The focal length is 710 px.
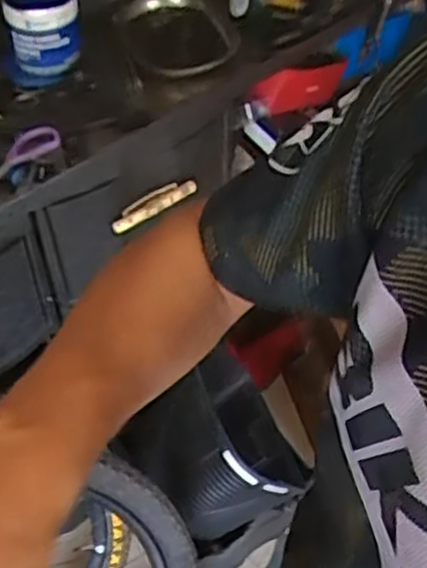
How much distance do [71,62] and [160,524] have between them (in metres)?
0.70

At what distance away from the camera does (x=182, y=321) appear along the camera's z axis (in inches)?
16.35

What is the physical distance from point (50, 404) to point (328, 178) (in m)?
0.17

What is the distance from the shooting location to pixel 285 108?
4.383 ft

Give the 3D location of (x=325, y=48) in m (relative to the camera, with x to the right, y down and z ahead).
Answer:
(0.161, -0.339, 1.163)

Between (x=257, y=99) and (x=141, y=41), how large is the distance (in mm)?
208

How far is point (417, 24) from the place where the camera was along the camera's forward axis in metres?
1.26

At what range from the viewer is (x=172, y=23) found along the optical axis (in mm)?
1220

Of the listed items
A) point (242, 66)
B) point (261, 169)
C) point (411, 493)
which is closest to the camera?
point (411, 493)

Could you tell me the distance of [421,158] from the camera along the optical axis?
27.7cm

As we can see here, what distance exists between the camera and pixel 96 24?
112.8 cm

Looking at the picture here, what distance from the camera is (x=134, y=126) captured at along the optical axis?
40.04 inches

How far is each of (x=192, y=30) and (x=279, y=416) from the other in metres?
0.82

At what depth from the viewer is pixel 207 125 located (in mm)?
1066

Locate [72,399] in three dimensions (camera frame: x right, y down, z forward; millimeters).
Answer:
(-69, 56, 340)

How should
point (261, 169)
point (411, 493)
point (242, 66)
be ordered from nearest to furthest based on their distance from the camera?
point (411, 493), point (261, 169), point (242, 66)

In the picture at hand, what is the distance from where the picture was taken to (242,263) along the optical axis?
1.322ft

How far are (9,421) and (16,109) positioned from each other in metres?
0.78

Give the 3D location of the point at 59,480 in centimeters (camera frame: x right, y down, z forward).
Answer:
(-7.2, 9.1, 31.6)

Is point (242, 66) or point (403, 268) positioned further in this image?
point (242, 66)

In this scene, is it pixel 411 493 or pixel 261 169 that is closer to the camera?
pixel 411 493

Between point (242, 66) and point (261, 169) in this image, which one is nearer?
point (261, 169)

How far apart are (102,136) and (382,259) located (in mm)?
754
